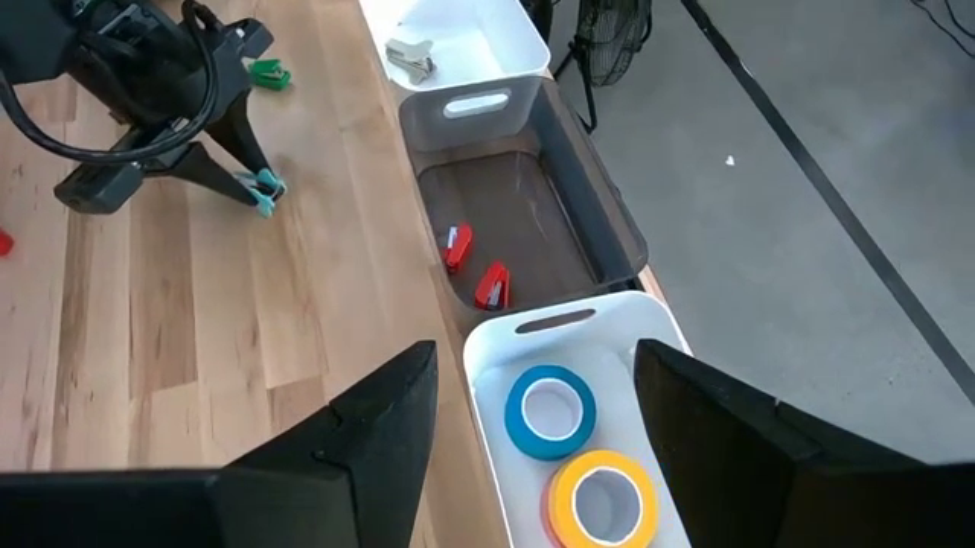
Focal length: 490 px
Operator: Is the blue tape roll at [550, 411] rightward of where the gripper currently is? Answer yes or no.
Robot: yes
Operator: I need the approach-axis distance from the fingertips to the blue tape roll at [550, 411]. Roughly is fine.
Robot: approx. 0.19 meters
